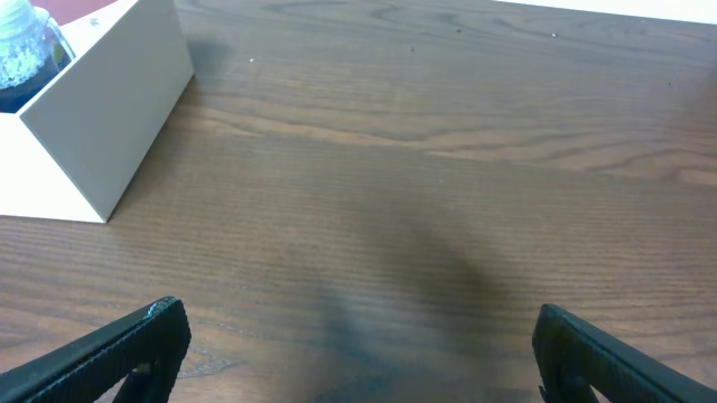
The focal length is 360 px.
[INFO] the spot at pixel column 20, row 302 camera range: 8.2 in
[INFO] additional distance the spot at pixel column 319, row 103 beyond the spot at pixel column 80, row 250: 4.5 in
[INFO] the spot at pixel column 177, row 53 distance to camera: 12.8 in
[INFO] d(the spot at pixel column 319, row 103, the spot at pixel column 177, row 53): 5.3 in
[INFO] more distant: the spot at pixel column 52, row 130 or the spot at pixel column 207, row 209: the spot at pixel column 207, row 209
